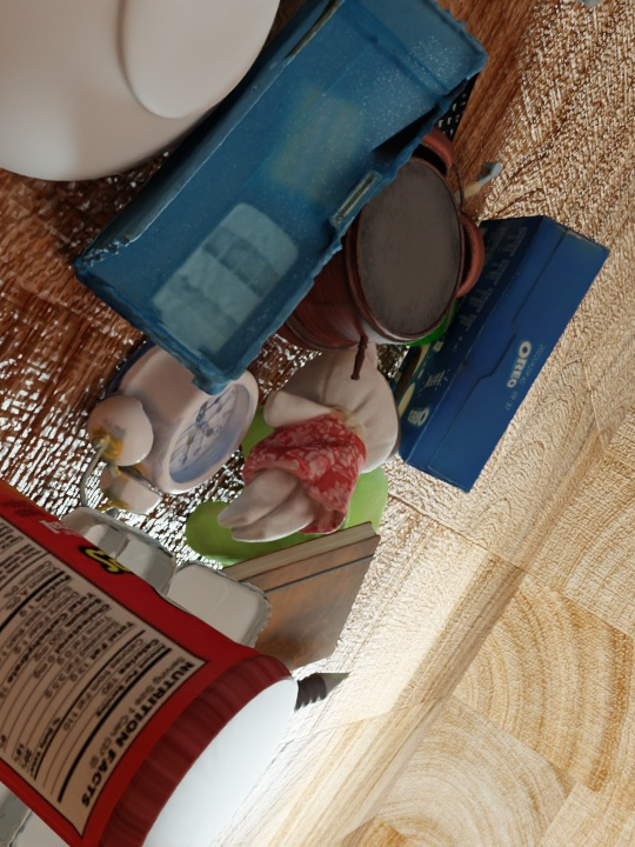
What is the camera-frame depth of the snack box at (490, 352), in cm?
84.4
